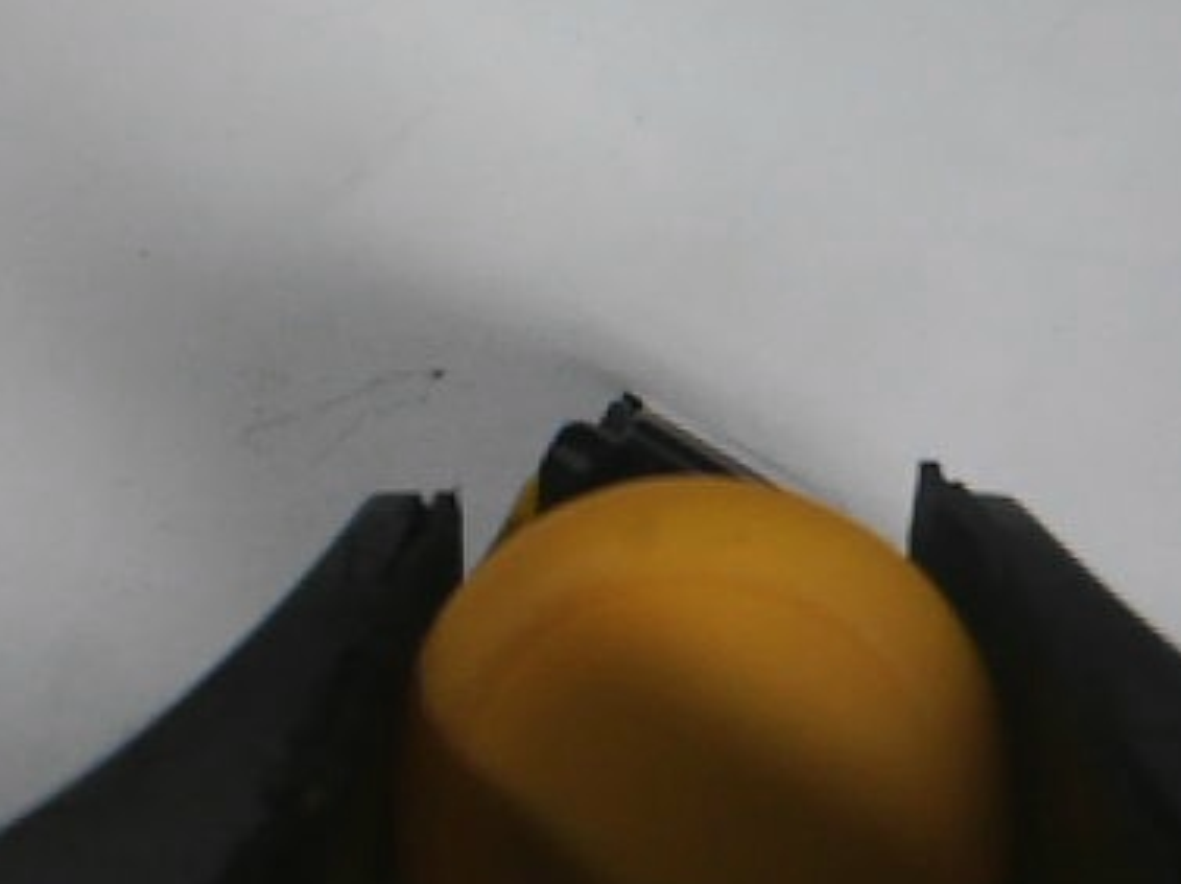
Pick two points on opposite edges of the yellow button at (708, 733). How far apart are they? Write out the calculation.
Actual span: about 3.8 cm
Endpoints: (408, 733), (997, 733)
Apparent span = 997 - 408 = 589 px
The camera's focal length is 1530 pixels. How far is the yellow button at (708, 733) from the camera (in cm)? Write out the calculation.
Depth = focal length * actual span / apparent span = 1530 * 3.8 / 589 = 9.9 cm
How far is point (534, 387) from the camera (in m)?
0.193
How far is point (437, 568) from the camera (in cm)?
11.6
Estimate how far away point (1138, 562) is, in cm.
20.9
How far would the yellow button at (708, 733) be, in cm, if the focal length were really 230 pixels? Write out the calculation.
Depth = focal length * actual span / apparent span = 230 * 3.8 / 589 = 1.5 cm
